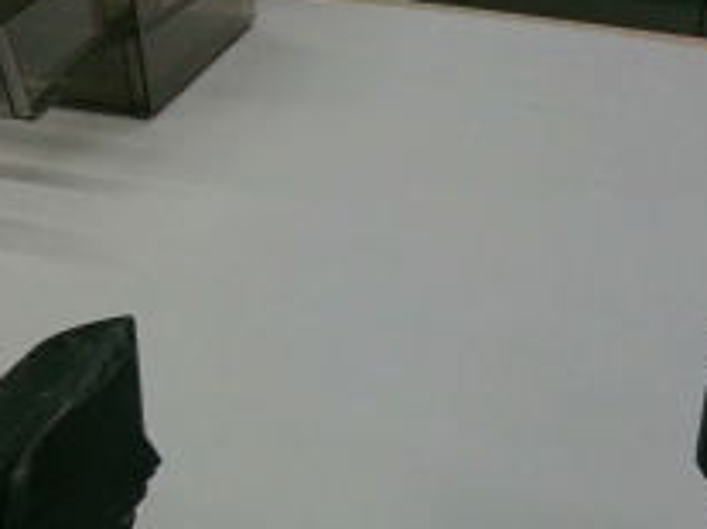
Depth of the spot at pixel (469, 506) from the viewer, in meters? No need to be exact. 0.16 m.
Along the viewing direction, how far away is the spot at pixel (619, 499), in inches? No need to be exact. 6 in.
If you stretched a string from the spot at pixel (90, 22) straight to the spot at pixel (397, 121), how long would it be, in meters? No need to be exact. 0.12 m.
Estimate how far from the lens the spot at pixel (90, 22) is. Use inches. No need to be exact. 11 in.
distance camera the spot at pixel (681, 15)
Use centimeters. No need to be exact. 114 cm.
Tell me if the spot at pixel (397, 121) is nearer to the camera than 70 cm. Yes.
